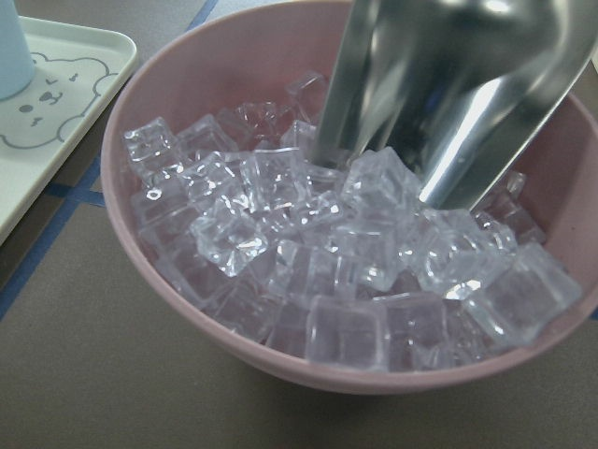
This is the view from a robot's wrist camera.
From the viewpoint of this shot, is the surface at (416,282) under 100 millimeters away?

no

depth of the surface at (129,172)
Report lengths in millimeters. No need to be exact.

181 millimeters

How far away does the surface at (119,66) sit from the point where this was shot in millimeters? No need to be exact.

340 millimeters

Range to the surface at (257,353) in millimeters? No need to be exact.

133 millimeters

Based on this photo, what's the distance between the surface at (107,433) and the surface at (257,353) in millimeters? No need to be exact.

105 millimeters

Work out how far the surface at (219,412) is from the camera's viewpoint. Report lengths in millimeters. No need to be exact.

197 millimeters

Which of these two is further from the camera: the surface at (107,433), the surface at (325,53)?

the surface at (325,53)

